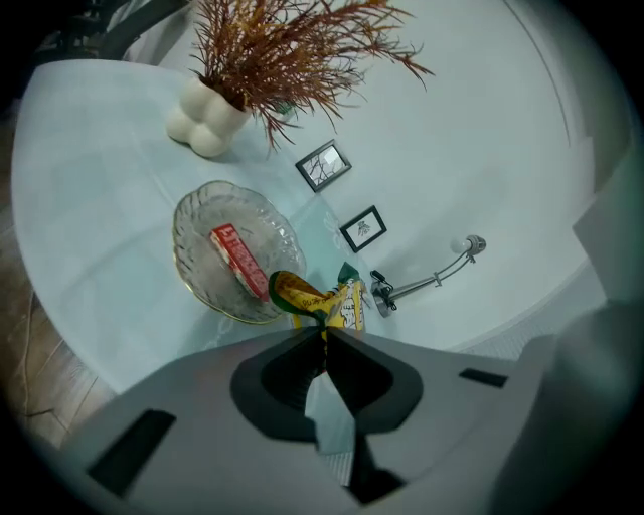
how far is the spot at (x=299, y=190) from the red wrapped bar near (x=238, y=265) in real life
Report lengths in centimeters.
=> around 30.3 centimeters
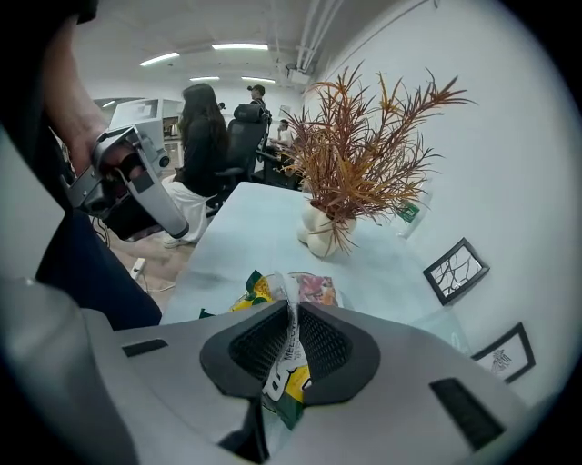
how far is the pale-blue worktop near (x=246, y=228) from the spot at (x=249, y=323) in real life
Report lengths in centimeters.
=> around 21.7 centimeters
